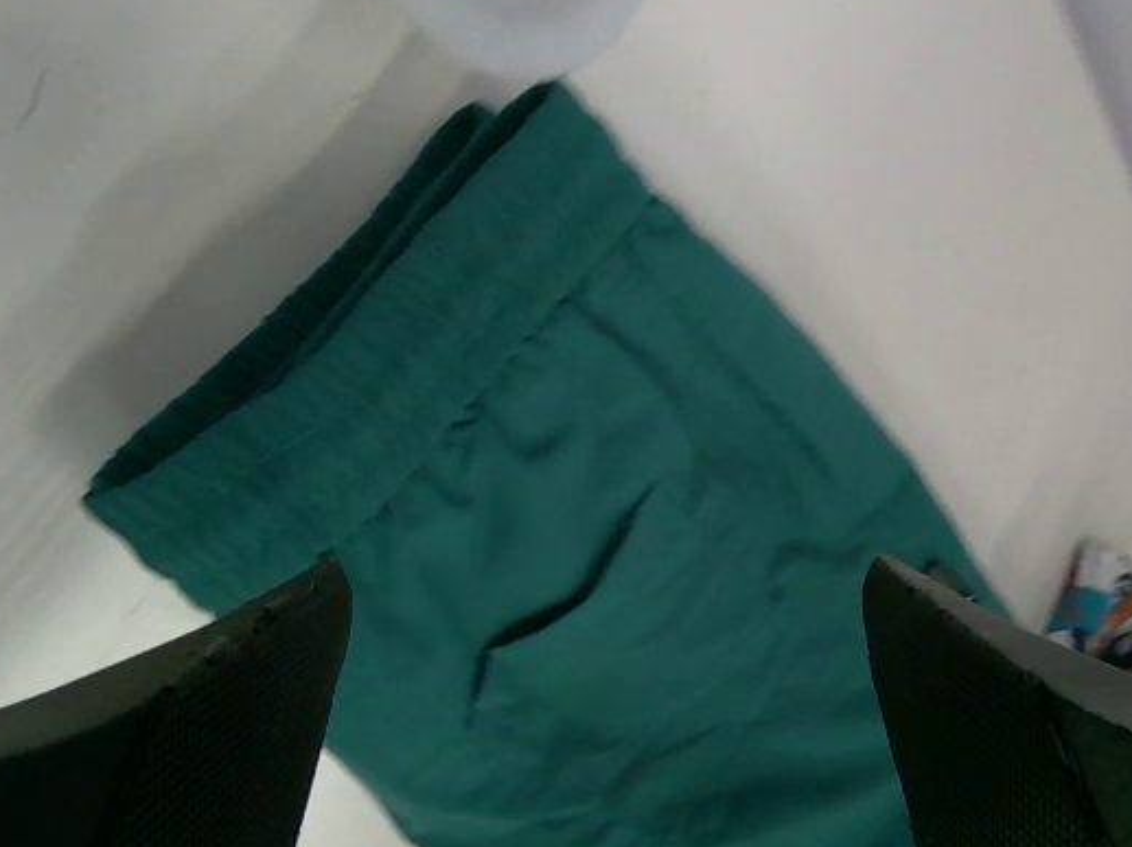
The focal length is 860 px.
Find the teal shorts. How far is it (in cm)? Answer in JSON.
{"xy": [598, 493], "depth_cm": 33.7}
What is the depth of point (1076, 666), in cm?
9.4
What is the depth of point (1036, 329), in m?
0.53
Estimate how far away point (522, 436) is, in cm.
30.2
